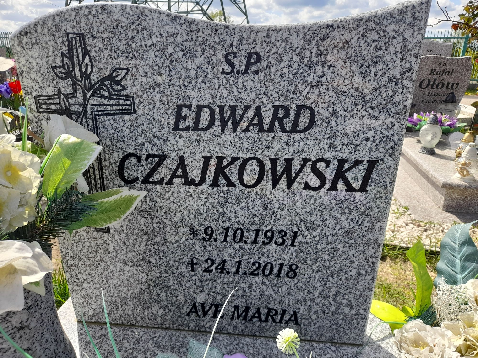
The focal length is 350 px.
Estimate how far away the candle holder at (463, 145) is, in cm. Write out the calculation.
Endpoints: (473, 137), (454, 160)
Real size ≈ 22.7 cm
Apparent size = √((473 - 454)² + (160 - 137)²) = 30 px
Depth = focal length × real size / apparent size = 350 × 22.7 / 30 = 264.8 cm
